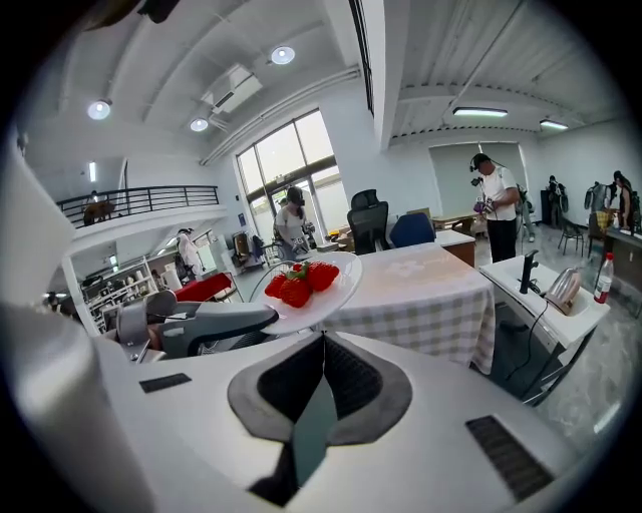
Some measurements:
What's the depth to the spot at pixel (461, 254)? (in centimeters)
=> 128.2 cm
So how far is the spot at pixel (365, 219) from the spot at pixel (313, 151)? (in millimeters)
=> 4084 mm
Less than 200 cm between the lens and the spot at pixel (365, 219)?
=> Yes
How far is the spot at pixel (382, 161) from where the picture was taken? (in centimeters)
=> 347.7 cm
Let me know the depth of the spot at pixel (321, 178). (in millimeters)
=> 4492 mm
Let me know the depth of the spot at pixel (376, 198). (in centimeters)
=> 145.9 cm
